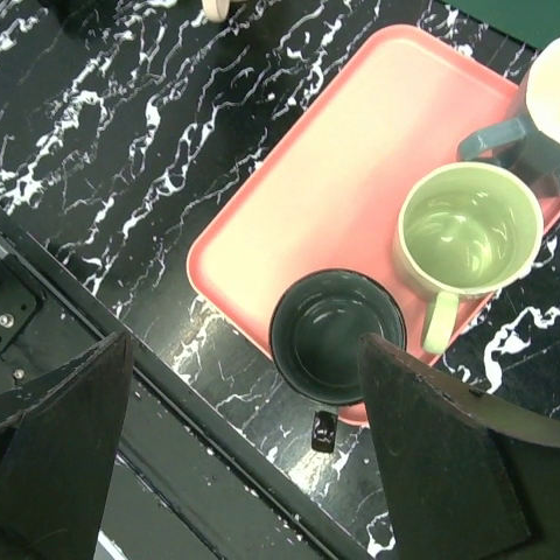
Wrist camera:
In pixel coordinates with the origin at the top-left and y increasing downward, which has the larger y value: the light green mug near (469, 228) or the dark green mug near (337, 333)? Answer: the dark green mug
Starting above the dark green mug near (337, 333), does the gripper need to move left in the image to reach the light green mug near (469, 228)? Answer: no
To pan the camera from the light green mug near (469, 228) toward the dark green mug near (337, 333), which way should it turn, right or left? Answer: left
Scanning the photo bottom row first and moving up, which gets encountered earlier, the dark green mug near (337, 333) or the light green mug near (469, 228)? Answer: the dark green mug
